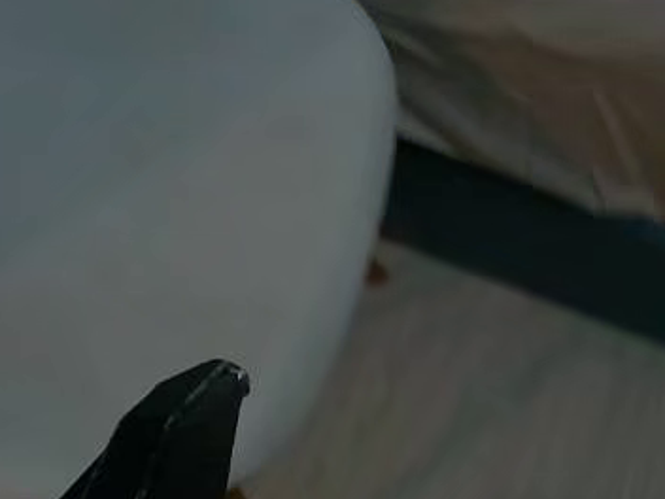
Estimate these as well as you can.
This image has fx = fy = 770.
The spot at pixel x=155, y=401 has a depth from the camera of 9.2 cm.
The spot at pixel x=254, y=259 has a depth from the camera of 47.2 cm.
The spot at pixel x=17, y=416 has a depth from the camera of 42.9 cm.
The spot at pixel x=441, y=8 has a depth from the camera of 60.5 cm.
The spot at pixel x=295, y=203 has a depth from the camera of 49.7 cm.
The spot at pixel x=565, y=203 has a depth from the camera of 69.8 cm.
